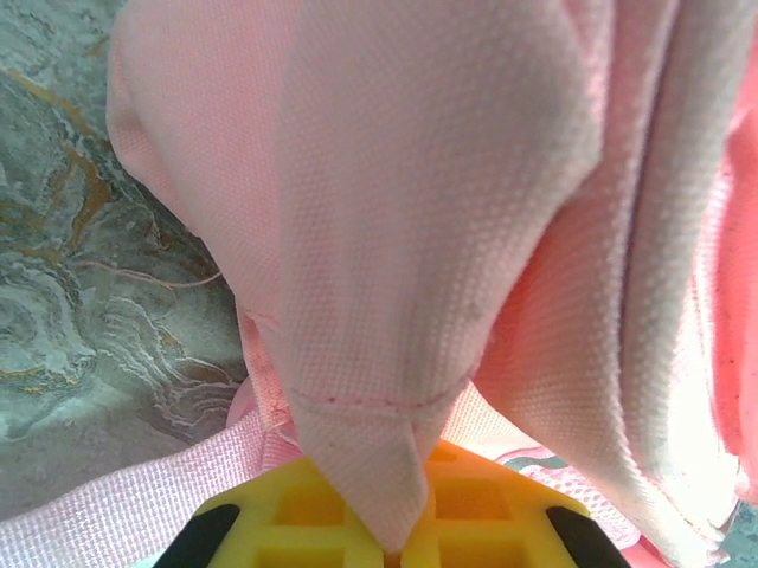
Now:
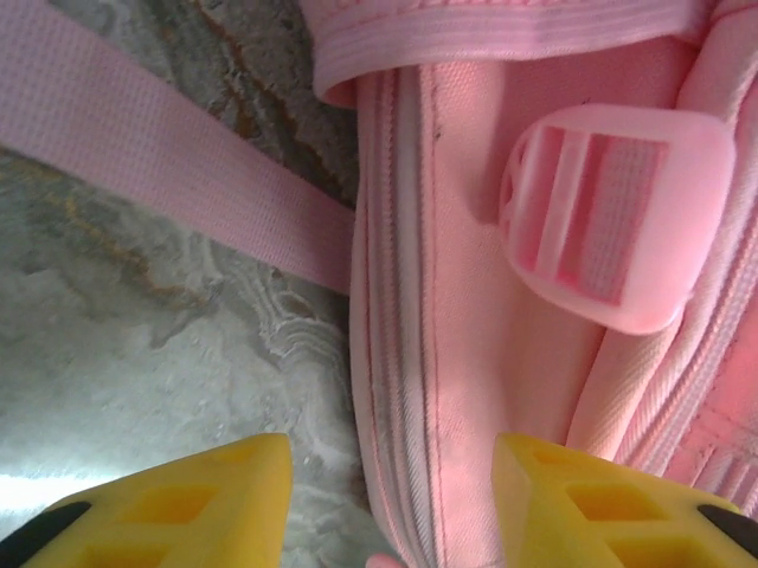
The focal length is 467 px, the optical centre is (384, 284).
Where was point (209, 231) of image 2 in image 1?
[68, 306]
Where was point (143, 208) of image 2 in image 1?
out of view
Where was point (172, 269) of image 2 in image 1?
[25, 351]
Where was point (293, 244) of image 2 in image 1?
[184, 306]
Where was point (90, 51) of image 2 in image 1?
out of view
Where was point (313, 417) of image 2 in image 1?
hidden
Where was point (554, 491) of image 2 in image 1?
on the gripper
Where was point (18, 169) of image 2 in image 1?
out of view
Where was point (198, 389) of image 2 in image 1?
[81, 474]
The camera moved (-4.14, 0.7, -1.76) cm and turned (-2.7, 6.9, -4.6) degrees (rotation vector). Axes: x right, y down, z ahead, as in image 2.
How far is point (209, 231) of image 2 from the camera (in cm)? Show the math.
Match in image 1: (68, 306)
Lens distortion: small
Corrected for the turn = (68, 306) rotated by (2.7, -6.9, 4.6) degrees = (-22, 255)
Disparity in x = -22 − 209 = -231 px
Pixels from centre = -22 − 384 = -406 px
Depth = (focal length × move right − pixels from centre × move ahead) ÷ disparity = (467 × (-4.14) − (-406) × (-1.76)) ÷ (-231) = (-1933.38 − 714.56) ÷ (-231) = -2647.94 ÷ (-231) = 11.5 cm
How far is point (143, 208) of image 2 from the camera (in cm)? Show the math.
Match in image 1: out of view, so can't triangulate
Estimated depth ≈ 10.1 cm
